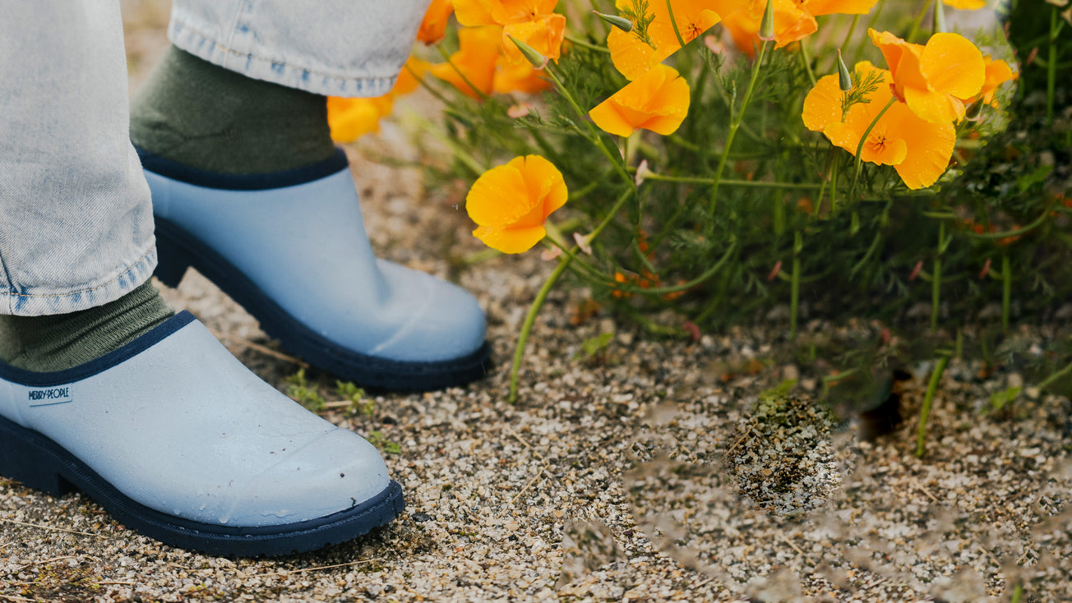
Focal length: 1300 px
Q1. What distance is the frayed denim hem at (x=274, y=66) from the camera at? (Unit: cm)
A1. Relative to the camera, the frayed denim hem at (x=274, y=66) sits at a depth of 78.3 cm.

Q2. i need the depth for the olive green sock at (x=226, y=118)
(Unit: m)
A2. From where the picture was taken, the olive green sock at (x=226, y=118) is about 0.803 m away.

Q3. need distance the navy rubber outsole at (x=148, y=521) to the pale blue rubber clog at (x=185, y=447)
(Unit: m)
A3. Straight-line distance, the navy rubber outsole at (x=148, y=521) to the pale blue rubber clog at (x=185, y=447): 0.048 m.

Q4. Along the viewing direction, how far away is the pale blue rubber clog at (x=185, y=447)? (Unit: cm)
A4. The pale blue rubber clog at (x=185, y=447) appears at a camera distance of 72.3 cm.

